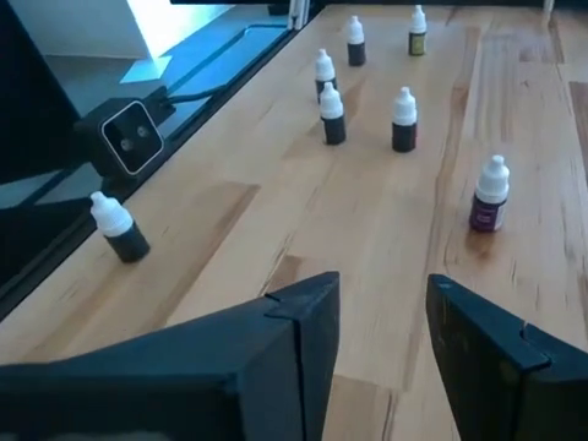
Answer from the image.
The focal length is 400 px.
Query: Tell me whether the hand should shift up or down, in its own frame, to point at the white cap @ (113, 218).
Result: down
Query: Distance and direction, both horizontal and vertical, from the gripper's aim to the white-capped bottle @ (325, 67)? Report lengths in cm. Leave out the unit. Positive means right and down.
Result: (-3.4, -6.0)
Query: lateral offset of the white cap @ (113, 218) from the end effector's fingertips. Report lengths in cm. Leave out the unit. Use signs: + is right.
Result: -14.6
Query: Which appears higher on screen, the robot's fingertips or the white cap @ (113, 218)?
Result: the white cap @ (113, 218)
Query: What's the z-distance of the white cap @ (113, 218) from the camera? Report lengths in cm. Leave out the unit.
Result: 22.5
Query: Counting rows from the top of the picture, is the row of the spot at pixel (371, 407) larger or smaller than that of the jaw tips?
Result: larger
